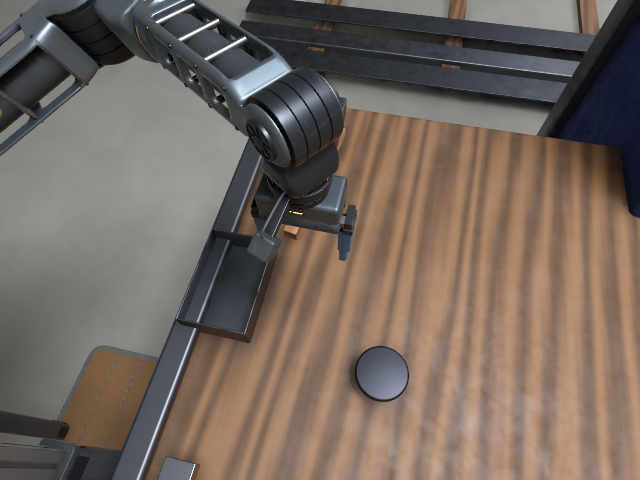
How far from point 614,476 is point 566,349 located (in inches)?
7.71

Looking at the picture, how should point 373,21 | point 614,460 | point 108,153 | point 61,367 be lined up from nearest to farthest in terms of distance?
1. point 614,460
2. point 61,367
3. point 108,153
4. point 373,21

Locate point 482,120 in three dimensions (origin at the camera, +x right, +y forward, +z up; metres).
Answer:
(0.852, 2.225, 0.627)

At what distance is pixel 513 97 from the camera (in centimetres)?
220.8

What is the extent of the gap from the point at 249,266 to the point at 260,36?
2109 mm

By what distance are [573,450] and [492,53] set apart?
2.278 meters

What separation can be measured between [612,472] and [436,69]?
6.935ft

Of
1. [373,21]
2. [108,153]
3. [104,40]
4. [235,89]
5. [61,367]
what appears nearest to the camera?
[235,89]

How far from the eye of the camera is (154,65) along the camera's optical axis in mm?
2498

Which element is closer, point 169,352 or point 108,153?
point 169,352

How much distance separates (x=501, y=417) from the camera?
27.36 inches

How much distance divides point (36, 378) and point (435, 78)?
2308mm

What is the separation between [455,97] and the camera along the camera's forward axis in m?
2.311

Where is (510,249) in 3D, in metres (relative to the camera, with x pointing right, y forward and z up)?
(0.379, 0.844, -0.019)

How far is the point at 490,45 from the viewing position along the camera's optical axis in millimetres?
2512

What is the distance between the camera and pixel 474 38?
8.011 feet

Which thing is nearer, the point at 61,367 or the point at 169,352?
the point at 169,352

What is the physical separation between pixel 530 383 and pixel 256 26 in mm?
2503

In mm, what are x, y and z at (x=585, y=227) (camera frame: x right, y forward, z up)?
(541, 864, 25)

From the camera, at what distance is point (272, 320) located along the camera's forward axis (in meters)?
0.784

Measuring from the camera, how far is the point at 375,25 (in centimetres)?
251.5

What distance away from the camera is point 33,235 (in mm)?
1948

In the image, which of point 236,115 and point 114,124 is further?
point 114,124
